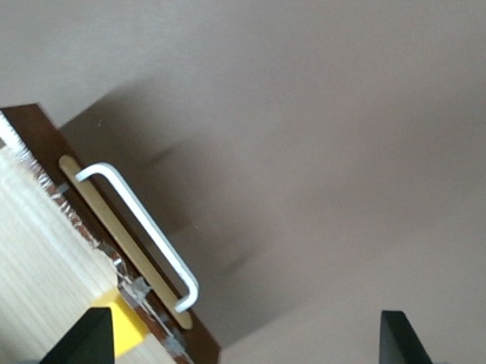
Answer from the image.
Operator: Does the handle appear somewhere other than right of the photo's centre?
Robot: yes
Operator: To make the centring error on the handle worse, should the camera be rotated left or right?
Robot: right
